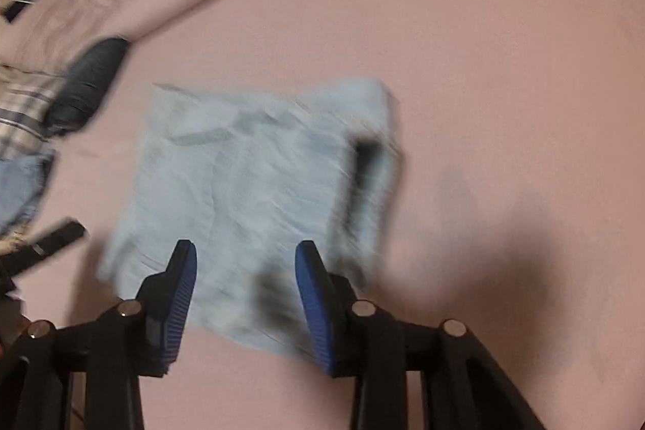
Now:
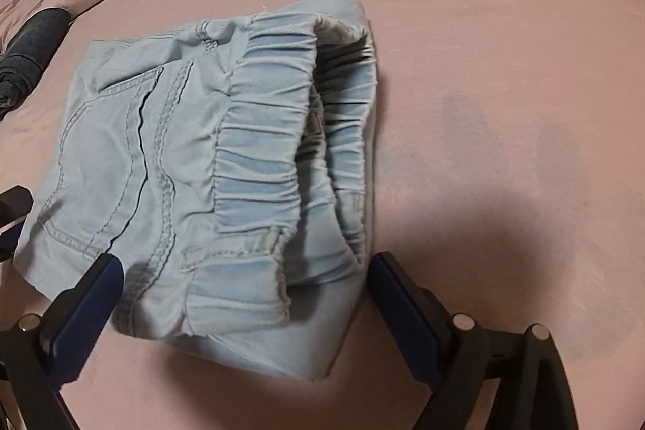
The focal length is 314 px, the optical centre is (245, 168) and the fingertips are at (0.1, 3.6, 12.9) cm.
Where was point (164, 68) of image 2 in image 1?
[230, 134]
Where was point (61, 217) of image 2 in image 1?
[147, 246]
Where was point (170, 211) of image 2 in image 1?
[239, 250]
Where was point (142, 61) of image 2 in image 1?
[211, 123]
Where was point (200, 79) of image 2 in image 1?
[262, 155]
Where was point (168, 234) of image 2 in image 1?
[238, 265]
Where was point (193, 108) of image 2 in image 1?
[257, 177]
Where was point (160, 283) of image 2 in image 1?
[230, 296]
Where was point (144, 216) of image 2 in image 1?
[219, 251]
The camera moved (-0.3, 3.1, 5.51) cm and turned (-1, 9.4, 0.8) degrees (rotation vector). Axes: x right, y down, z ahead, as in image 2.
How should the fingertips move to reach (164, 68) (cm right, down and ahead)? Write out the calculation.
In image 1: (230, 134)
Lens distortion: too large to triangulate
Depth by eye ≈ 16.0 cm
Right of the camera ≈ -4.4 cm
Down from the camera ≈ -5.4 cm
Offset = (right, down, depth) - fingertips = (-4.4, -5.4, 16.0) - (0.1, 3.6, 12.9) = (-4.5, -9.0, 3.1) cm
Would the fingertips close on that exact spot? no
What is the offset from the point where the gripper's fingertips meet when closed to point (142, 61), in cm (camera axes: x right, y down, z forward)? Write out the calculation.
In image 1: (211, 123)
Lens distortion: too large to triangulate
Depth by eye ≈ 16.9 cm
Right of the camera ≈ -6.0 cm
Down from the camera ≈ -6.3 cm
Offset = (right, down, depth) - fingertips = (-6.0, -6.3, 16.9) - (0.1, 3.6, 12.9) = (-6.1, -9.9, 4.0) cm
Would the fingertips close on that exact spot? no
